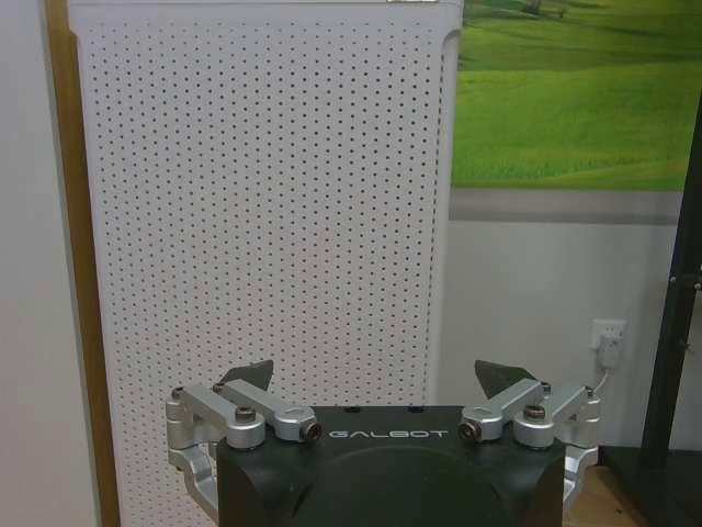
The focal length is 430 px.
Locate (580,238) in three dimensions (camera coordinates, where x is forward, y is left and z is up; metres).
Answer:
(1.122, -0.595, 0.079)

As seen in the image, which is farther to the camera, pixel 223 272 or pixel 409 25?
pixel 223 272

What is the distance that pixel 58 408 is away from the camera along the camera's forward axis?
0.762m

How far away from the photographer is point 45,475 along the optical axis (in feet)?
2.600

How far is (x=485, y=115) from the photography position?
1.083 m

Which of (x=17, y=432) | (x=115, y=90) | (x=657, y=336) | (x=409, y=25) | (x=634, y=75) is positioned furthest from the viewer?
(x=657, y=336)

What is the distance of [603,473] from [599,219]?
71.1 cm

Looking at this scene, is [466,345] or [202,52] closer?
[202,52]

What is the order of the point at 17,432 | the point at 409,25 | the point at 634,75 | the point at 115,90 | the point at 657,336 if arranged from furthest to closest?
the point at 657,336 → the point at 634,75 → the point at 17,432 → the point at 115,90 → the point at 409,25

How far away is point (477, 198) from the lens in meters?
1.125

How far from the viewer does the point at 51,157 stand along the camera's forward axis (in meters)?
0.674

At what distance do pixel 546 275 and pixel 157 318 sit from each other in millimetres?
951

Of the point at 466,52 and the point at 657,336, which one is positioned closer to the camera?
the point at 466,52

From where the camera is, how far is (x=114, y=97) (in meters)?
0.622

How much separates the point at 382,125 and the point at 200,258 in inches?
13.26

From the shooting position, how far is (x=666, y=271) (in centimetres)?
112.1

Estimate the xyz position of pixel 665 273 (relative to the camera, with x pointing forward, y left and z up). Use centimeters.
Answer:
(112.2, -81.8, -1.3)

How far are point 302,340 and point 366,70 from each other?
40.6 cm

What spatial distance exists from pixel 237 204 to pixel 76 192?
29.7cm

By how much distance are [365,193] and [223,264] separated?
0.795 feet

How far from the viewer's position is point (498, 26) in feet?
3.417

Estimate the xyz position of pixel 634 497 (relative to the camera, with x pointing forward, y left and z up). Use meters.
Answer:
(1.015, -0.667, -0.543)

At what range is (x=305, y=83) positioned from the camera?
0.600 metres
